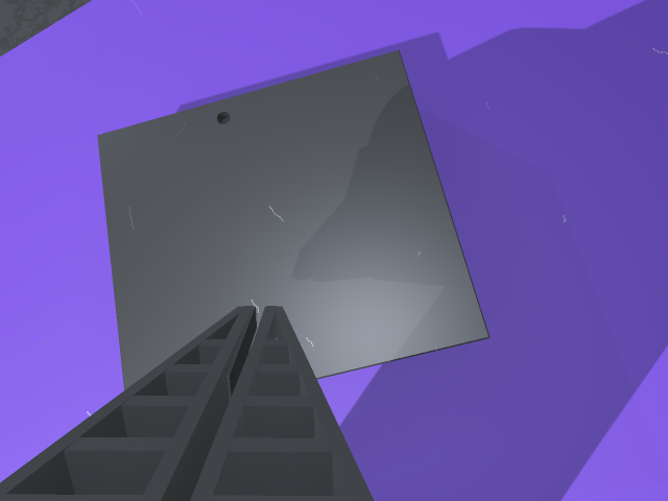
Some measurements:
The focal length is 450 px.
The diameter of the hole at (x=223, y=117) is 0.2 in.
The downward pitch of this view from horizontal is 75 degrees.
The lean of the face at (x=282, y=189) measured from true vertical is 90 degrees.
